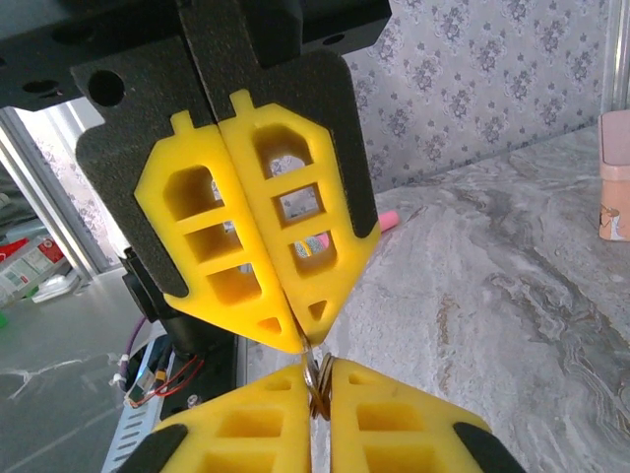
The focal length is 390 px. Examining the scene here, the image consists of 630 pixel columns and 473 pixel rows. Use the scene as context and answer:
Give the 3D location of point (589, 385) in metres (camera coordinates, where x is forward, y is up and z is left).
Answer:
(0.275, -0.108, -0.197)

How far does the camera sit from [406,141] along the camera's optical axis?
2.243 feet

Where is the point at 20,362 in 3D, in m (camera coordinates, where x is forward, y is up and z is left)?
(0.512, -0.169, 0.399)

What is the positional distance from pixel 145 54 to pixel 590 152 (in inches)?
27.40

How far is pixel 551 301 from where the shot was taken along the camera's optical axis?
1.156 ft

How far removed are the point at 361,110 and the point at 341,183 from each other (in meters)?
0.604

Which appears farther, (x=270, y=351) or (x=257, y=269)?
(x=270, y=351)

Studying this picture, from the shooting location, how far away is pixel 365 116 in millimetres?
653

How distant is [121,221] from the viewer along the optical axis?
0.077 metres

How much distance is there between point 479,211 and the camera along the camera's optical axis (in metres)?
0.524

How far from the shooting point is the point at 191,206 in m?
0.082

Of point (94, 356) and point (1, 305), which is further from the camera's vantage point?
point (1, 305)

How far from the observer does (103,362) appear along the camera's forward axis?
460 millimetres

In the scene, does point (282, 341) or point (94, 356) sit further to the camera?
point (94, 356)

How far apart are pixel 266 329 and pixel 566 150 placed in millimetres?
686

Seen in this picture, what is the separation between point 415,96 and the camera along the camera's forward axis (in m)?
0.652

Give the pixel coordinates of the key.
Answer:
(308, 353)
